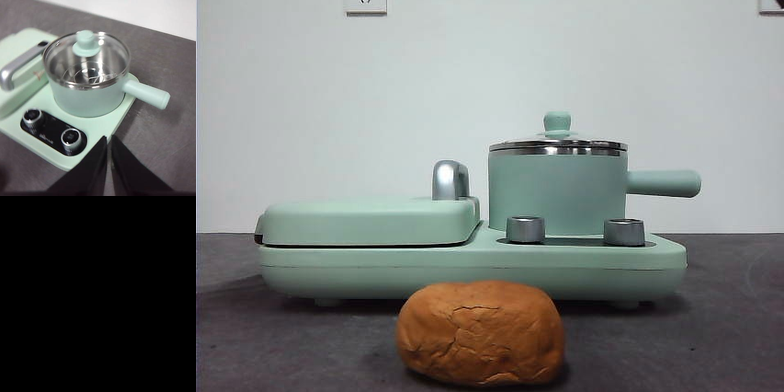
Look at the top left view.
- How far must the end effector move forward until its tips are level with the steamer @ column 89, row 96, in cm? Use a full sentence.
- Along the gripper's pointing direction, the steamer @ column 89, row 96 lies ahead of the fingertips by 18.0 cm.
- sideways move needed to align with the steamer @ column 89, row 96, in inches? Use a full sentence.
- The horizontal offset in the image from the tool tip to the steamer @ column 89, row 96 is 1.3 in left.
